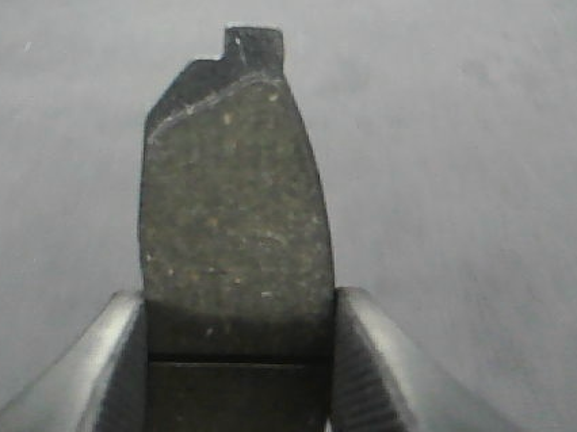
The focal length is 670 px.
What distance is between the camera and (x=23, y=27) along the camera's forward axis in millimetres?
652

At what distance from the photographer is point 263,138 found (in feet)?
0.390

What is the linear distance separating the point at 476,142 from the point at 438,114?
41 millimetres

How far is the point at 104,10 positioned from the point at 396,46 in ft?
0.989

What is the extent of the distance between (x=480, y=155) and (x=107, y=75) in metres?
0.321

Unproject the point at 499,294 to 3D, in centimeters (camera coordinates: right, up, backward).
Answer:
(12.0, -4.5, -39.9)

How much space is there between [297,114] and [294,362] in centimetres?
4.4

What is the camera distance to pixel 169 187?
11.7cm

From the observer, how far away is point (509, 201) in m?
0.450

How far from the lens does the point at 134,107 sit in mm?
540

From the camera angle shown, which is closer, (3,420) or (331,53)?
(3,420)

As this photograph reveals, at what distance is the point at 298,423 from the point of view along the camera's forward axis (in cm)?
12.2

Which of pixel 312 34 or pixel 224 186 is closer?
pixel 224 186

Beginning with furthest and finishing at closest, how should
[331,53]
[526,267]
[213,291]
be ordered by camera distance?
1. [331,53]
2. [526,267]
3. [213,291]

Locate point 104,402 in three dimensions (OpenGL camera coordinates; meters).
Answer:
(-0.024, -0.025, -0.089)

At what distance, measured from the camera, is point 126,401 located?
103 millimetres

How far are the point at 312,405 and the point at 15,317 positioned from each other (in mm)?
321

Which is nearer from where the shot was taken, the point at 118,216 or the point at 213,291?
the point at 213,291

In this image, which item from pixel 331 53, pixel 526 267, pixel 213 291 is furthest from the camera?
pixel 331 53

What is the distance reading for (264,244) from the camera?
0.388ft

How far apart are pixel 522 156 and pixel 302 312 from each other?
400 mm

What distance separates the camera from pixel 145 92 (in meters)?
0.554

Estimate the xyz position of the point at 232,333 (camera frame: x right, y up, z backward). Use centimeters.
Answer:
(-1.0, -2.1, -11.8)
